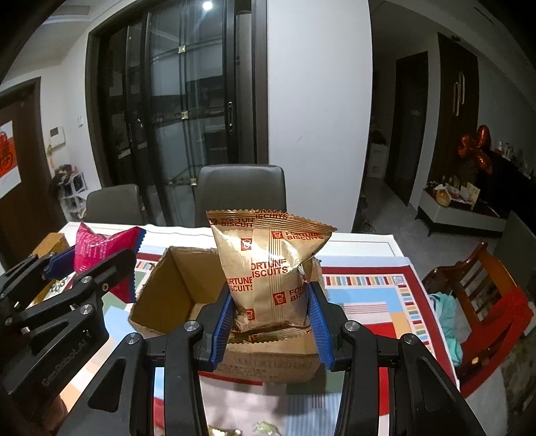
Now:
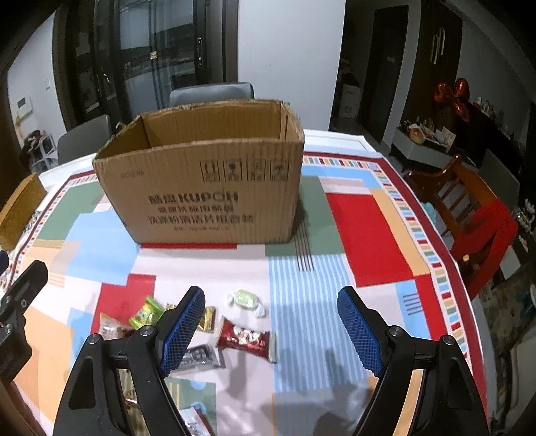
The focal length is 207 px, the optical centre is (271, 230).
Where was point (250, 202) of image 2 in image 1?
[277, 373]
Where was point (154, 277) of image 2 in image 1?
hidden
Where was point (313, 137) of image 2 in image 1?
[342, 243]
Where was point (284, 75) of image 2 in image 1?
[315, 147]
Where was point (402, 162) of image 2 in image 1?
[428, 226]
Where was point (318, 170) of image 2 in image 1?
[344, 295]
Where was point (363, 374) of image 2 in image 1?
out of view
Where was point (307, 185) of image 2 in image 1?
hidden
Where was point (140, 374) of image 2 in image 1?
on the gripper
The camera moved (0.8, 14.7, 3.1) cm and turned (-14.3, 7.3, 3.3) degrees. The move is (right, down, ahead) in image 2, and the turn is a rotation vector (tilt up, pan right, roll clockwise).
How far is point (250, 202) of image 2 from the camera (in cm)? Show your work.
Match in image 1: (277, 373)
Lens distortion: too large to triangulate
Estimated depth ~ 21.4 cm
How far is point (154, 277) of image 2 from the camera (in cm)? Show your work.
Match in image 1: hidden, so can't triangulate
Estimated depth ~ 23.4 cm
